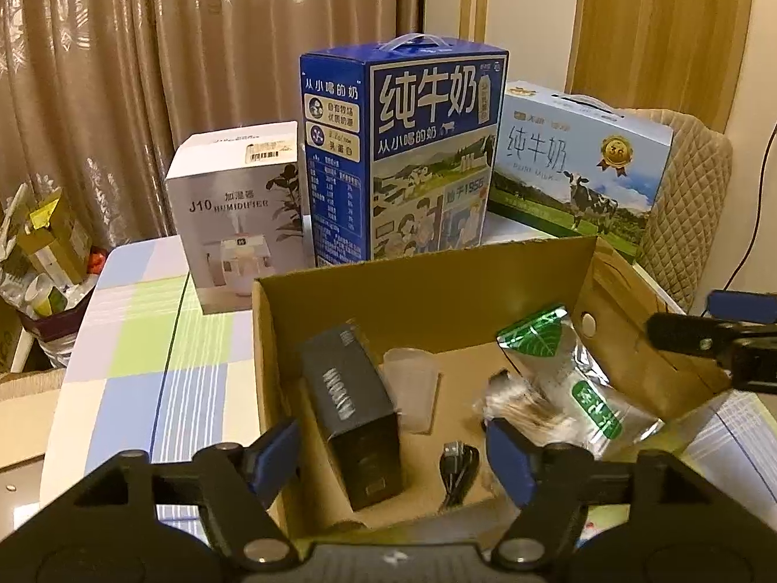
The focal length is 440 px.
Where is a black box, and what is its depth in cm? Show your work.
Location: (356, 415)
Edge pixels: (321, 428), (391, 401)
Span in the image = √((391 − 321)² + (428 − 401)²) = 75 px
Real span ≈ 4.3 cm
Distance from the camera = focal length × real span / span in the image = 440 × 4.3 / 75 = 25.2 cm
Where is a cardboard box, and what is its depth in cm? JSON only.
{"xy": [401, 120], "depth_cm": 36.3}
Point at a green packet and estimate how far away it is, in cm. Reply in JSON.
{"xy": [544, 346], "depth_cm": 41.8}
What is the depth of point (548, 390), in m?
0.39
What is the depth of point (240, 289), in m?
0.47
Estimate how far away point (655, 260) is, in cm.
83.0
